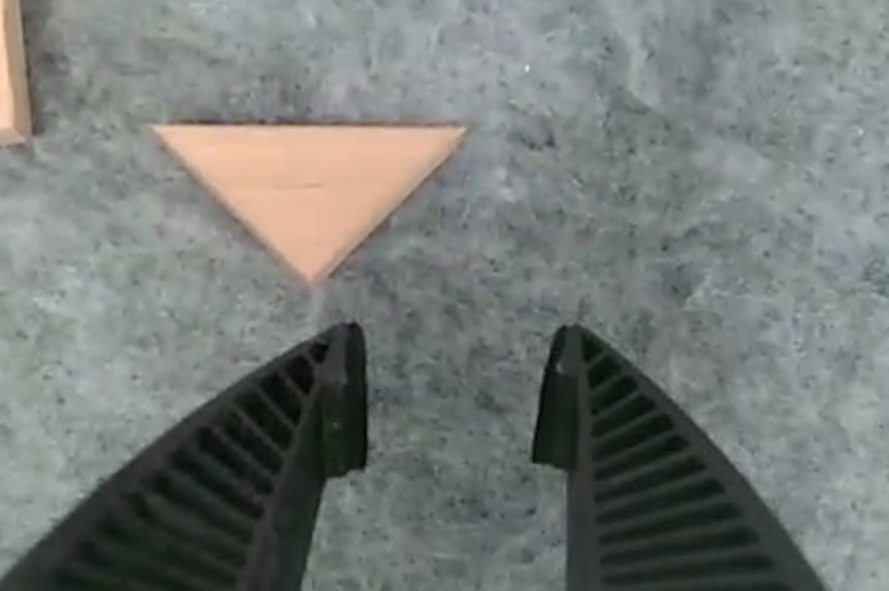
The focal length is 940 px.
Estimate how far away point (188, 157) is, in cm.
14.6
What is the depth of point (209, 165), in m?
0.145
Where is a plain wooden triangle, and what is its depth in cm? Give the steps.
Location: (309, 184)
Opposite edges: (307, 279), (309, 125)
Apparent size = √((309 - 307)² + (279 - 125)²) = 154 px
Actual size ≈ 2.4 cm
Depth = focal length · actual size / apparent size = 940 · 2.4 / 154 = 14.6 cm
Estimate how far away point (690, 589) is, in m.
0.086
